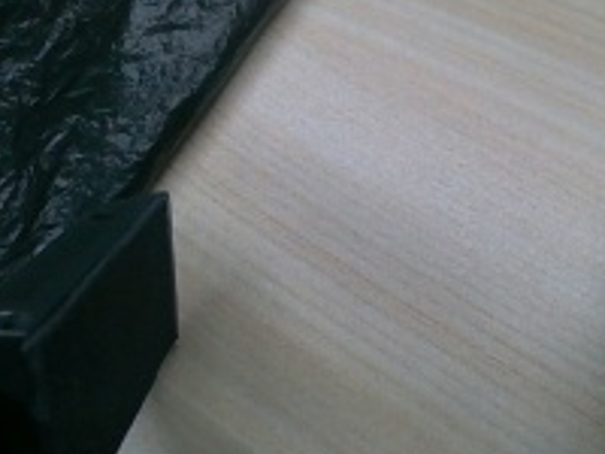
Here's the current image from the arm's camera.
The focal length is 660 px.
1. Estimate how far from the lens the spot at (600, 155) is. Measure in meters. Answer in JSON.
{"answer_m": 0.12}
2. Estimate depth: the spot at (585, 216). Measure in meters. Answer in JSON.
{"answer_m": 0.12}
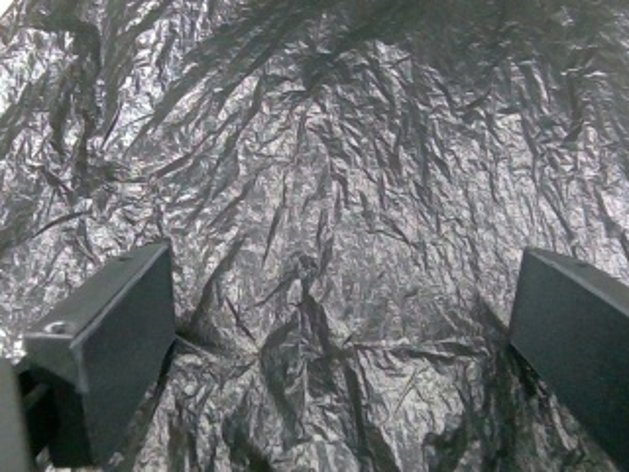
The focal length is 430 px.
3. Estimate how far from the lens the spot at (56, 67) is. Measure in meters. Answer in JSON.
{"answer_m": 0.16}
4. Estimate depth: the spot at (270, 311). Measure in meters. Answer in JSON.
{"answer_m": 0.13}
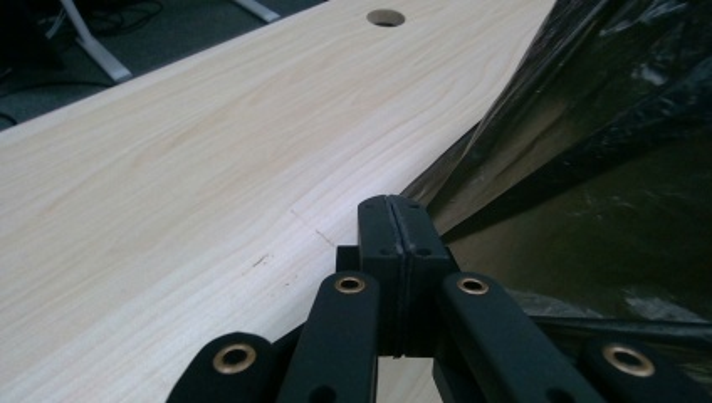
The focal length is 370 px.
5. Estimate how far from the lens the spot at (198, 20) is. Measure in meters. Answer in JSON.
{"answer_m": 1.79}
6. Estimate depth: the spot at (271, 88). Measure in meters. Answer in JSON.
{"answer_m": 0.37}
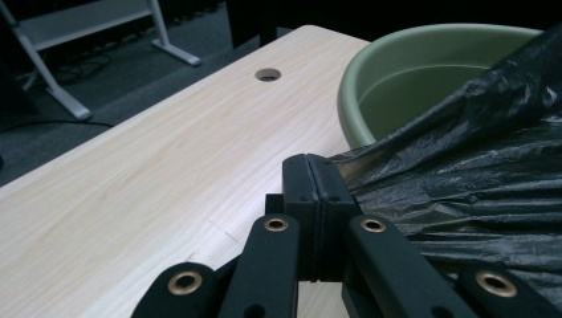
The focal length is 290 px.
7. Estimate how far from the lens the spot at (456, 102) is. Measure in meters. Answer in JSON.
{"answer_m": 0.12}
8. Estimate depth: the spot at (40, 212). Measure in meters. Answer in JSON.
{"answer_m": 0.34}
